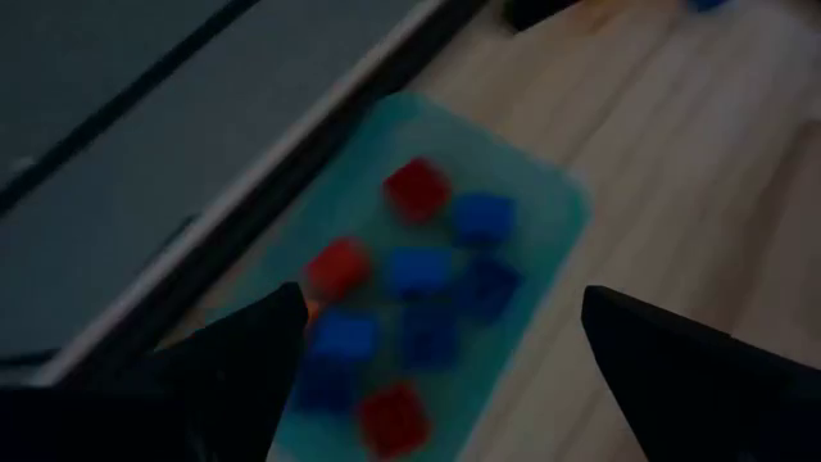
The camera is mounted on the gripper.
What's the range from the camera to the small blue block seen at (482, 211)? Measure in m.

0.243 metres

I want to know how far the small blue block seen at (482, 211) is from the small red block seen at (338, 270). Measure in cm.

9.0 centimetres

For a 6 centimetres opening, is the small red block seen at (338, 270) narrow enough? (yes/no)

Yes

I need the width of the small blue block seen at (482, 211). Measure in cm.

3.5 centimetres

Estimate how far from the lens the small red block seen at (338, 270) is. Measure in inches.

9.1 inches

